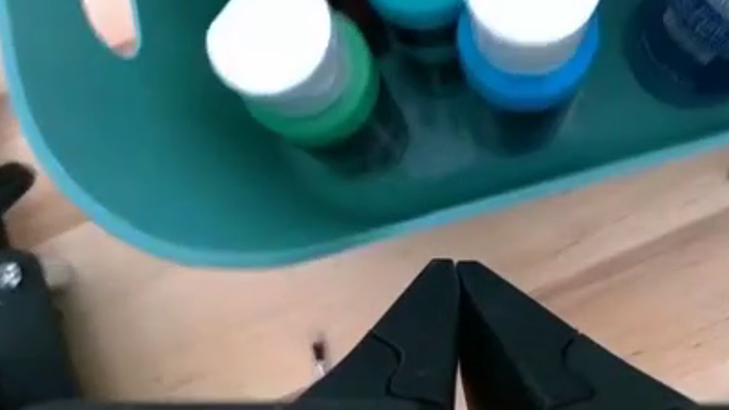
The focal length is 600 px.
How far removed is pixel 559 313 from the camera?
0.202 meters

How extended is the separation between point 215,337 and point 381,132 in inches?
4.02

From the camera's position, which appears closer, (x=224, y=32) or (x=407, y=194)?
(x=224, y=32)

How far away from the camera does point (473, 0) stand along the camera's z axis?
11.8 centimetres

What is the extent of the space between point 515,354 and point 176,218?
7.9cm

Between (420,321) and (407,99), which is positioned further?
(407,99)

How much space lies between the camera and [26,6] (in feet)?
0.398

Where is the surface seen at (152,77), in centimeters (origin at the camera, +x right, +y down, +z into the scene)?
(-5.4, -3.3, 15.5)

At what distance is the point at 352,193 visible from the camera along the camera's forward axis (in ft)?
0.714

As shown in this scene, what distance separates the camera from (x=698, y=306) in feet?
0.634

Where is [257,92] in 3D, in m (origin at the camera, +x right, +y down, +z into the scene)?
(-0.022, -0.024, 0.125)

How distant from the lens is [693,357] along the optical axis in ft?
0.630

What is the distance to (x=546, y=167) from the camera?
207mm

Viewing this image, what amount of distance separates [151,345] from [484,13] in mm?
178

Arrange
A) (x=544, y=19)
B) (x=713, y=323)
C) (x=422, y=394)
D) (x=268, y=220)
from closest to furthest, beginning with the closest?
(x=422, y=394) < (x=544, y=19) < (x=268, y=220) < (x=713, y=323)

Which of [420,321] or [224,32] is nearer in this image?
[420,321]

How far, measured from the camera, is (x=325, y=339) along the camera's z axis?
21.7 cm

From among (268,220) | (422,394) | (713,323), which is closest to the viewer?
(422,394)

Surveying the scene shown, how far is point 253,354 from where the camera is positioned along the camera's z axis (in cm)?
22.1

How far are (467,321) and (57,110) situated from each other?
88mm

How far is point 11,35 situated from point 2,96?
163mm

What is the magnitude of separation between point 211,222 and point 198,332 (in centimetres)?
10.9

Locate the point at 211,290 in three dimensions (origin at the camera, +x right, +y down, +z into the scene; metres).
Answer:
(-0.057, 0.032, 0.227)
